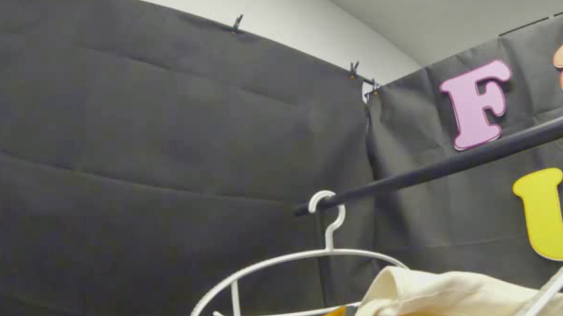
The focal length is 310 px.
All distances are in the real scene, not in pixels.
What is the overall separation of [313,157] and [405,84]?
626 mm

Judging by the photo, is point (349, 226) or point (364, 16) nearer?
point (349, 226)

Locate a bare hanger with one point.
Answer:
(283, 271)

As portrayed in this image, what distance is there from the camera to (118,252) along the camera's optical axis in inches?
27.00

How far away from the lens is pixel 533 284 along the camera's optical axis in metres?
0.549

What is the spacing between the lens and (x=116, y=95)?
85.1cm

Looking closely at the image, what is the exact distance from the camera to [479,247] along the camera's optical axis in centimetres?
74.2

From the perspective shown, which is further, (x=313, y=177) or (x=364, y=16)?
(x=364, y=16)

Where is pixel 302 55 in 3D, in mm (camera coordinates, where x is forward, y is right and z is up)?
(1398, 82, 566)

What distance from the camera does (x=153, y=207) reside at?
784mm

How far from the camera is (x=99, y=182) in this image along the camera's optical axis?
28.77 inches

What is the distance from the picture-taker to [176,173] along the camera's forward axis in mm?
862

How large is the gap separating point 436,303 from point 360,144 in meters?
1.216

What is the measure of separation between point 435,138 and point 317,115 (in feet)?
1.642

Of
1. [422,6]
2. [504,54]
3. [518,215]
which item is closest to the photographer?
[518,215]

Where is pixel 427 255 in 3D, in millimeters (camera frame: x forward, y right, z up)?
(866, 464, -377)

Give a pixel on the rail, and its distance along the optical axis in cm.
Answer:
[538,133], 19.9 cm

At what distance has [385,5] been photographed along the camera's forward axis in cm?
231.7

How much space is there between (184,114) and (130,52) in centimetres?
35.3
